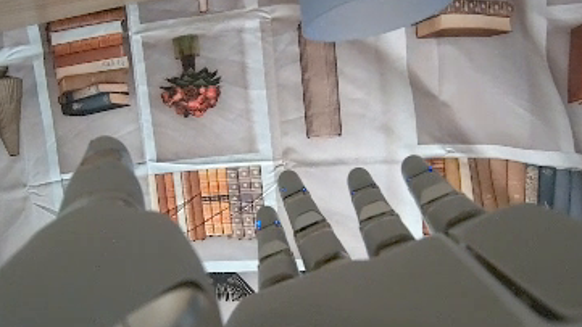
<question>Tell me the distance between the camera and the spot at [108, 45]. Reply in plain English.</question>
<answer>The distance between the lens and the spot at [108, 45] is 0.548 m.</answer>
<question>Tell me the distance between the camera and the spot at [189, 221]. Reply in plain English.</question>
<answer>The distance between the lens and the spot at [189, 221] is 0.560 m.</answer>
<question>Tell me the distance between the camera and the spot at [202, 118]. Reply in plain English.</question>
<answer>The distance between the lens and the spot at [202, 118] is 0.545 m.</answer>
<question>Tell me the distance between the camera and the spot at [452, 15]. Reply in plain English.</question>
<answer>The distance between the lens and the spot at [452, 15] is 0.502 m.</answer>
